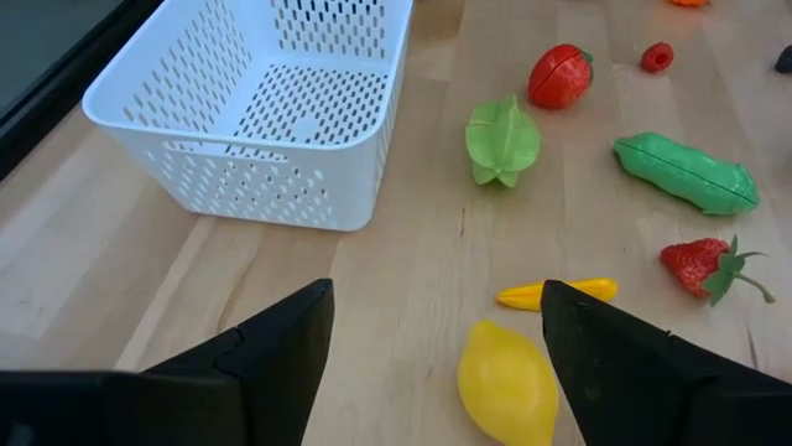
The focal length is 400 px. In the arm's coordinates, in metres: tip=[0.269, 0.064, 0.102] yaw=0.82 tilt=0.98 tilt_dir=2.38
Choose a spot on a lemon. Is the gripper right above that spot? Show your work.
Lemon: pixel (507, 384)
Going straight down, the gripper lands at: (417, 395)
Error right in the picture ≈ 0.037 m
Error up in the picture ≈ -0.003 m
Picture right, in the arm's axes = (cos(yaw), sin(yaw)) = (cos(0.82), sin(0.82)) = (0.682, 0.731)
Picture up, in the arm's axes = (-sin(yaw), cos(yaw)) = (-0.731, 0.682)
Move = error right × picture right + error up × picture up = 0.037 × (0.682, 0.731) + (-0.003) × (-0.731, 0.682) = (0.027, 0.025) m
Target = tip + move = (0.269, 0.064) + (0.027, 0.025) = (0.296, 0.089) m
Length of the move = √(0.027² + 0.025²) = 0.037 m
Lined up (within 0.02 m)? 0.037 ≥ 0.02, so no
